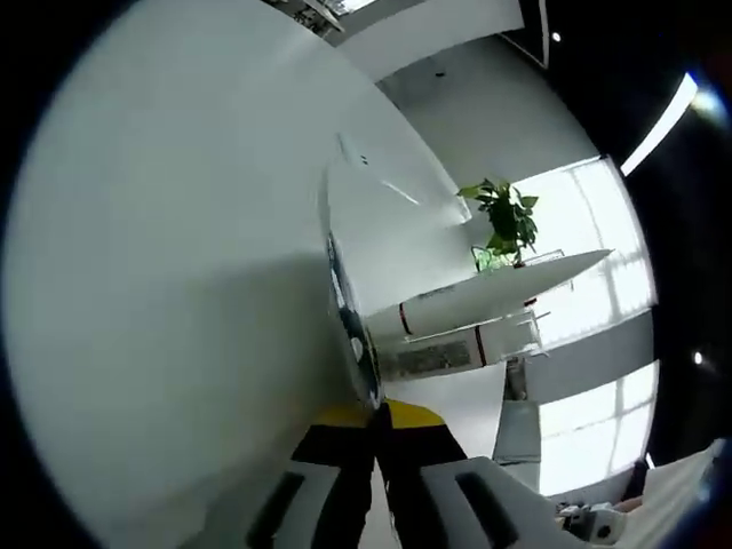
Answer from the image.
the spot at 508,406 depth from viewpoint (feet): 4.7
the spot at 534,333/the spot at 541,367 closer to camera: spot at 534,333
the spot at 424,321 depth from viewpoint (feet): 0.5
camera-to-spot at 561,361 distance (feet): 6.4
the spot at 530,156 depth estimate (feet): 6.1
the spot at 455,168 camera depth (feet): 7.4
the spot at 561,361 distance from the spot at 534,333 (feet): 8.9
